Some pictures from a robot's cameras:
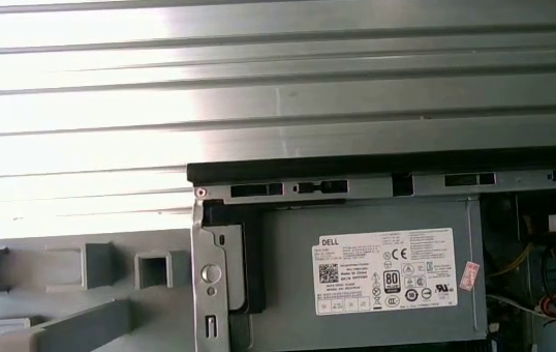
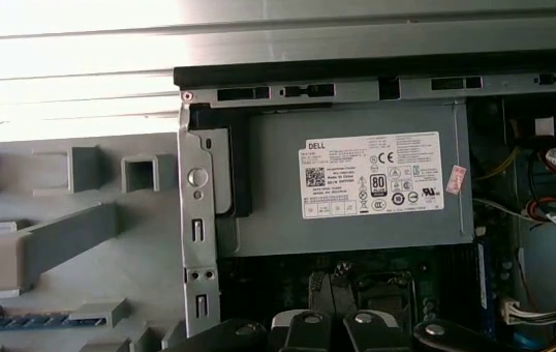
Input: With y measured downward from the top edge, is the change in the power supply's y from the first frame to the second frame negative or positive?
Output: negative
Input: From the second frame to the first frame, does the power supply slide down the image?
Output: yes
